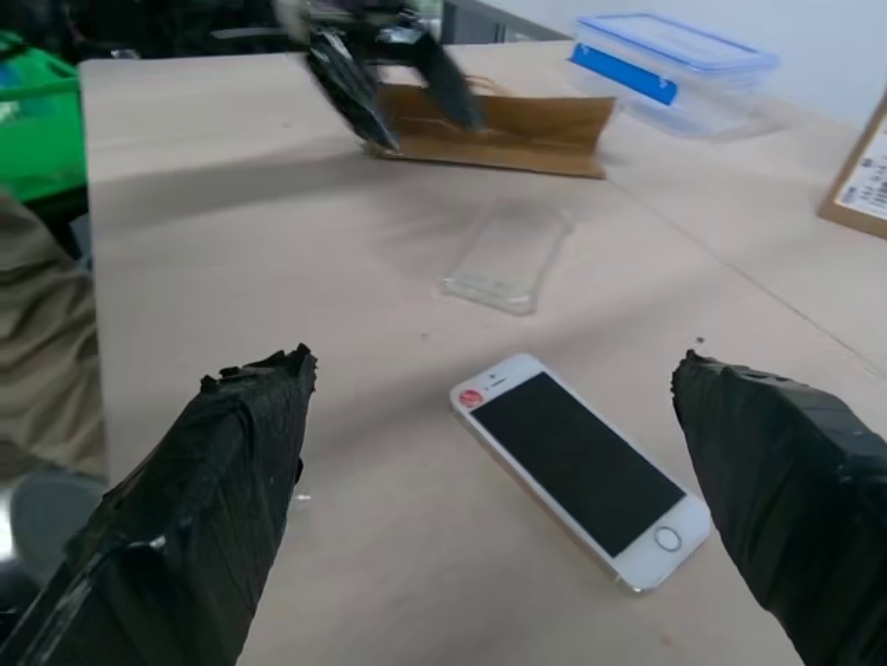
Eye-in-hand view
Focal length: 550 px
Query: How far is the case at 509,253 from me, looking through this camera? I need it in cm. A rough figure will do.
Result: 35 cm
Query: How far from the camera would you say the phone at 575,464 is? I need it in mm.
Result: 236 mm
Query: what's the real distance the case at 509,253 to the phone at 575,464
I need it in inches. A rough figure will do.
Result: 6 in
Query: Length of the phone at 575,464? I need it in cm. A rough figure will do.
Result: 12 cm
